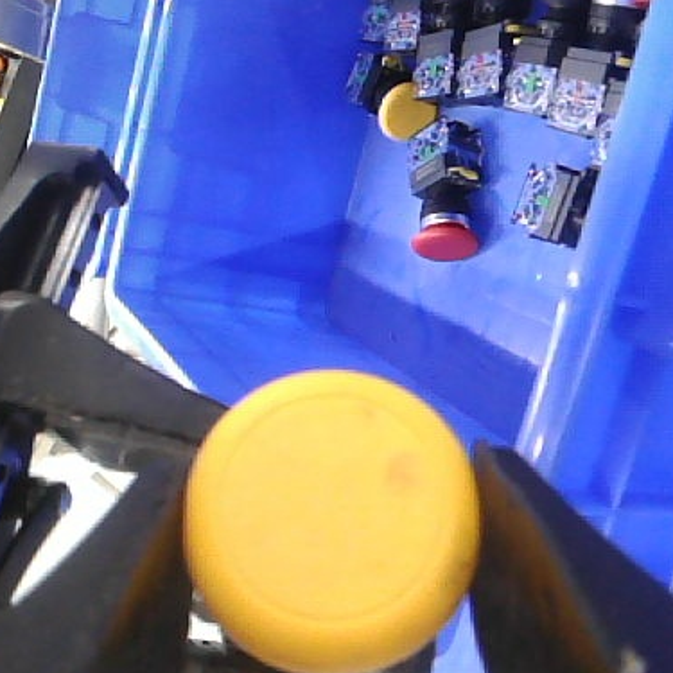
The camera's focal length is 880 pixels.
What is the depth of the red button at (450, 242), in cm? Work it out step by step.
Actual span ≈ 3.8 cm
Endpoints: (411, 242), (478, 242)
Span in pixels = 478 - 411 = 67 px
Distance = focal length * actual span / span in pixels = 880 * 3.8 / 67 = 49.9 cm
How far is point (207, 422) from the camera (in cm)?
17.1
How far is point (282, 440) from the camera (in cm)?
10.0
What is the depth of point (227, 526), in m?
0.097
